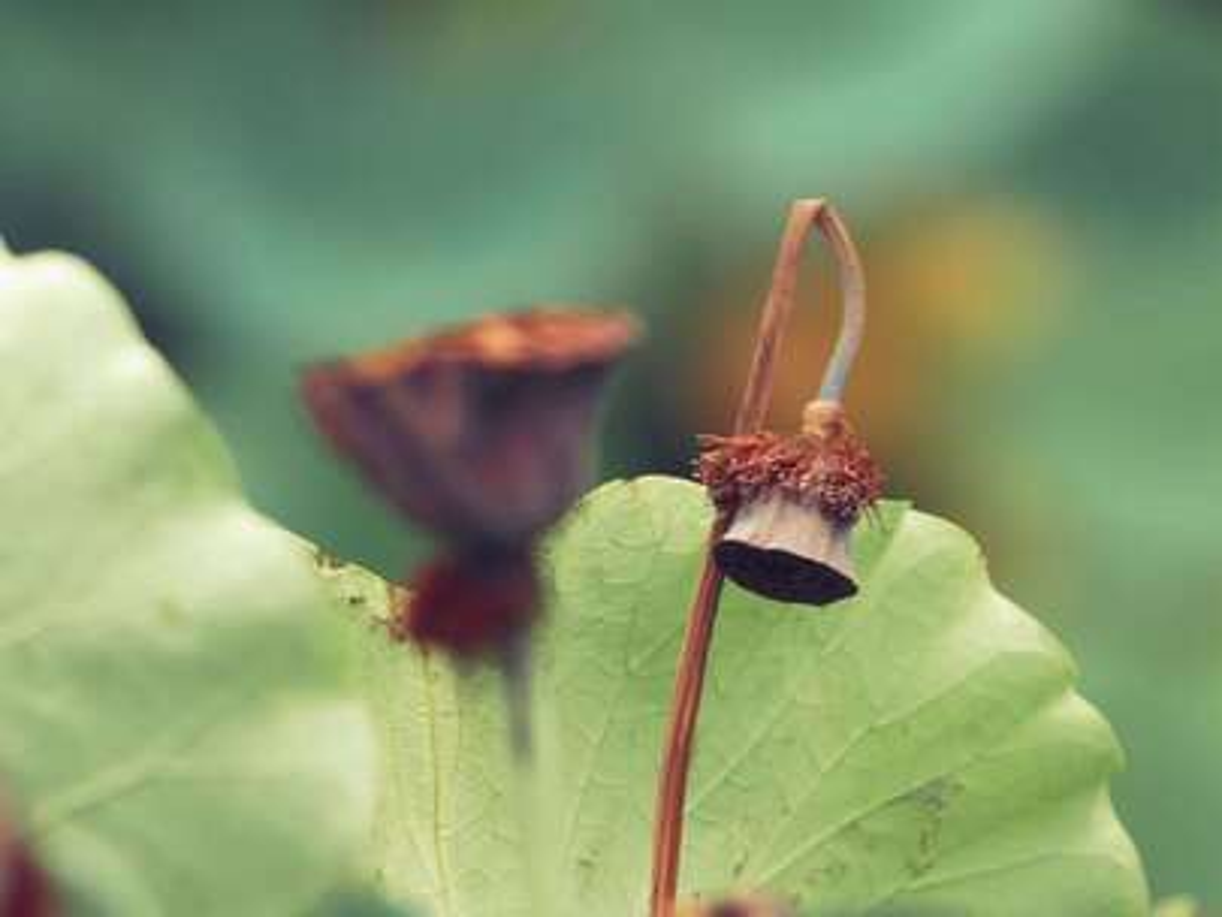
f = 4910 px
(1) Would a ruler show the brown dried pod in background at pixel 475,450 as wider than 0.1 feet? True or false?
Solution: true
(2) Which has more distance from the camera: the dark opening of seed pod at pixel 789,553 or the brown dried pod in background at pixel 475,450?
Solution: I'd go with the dark opening of seed pod.
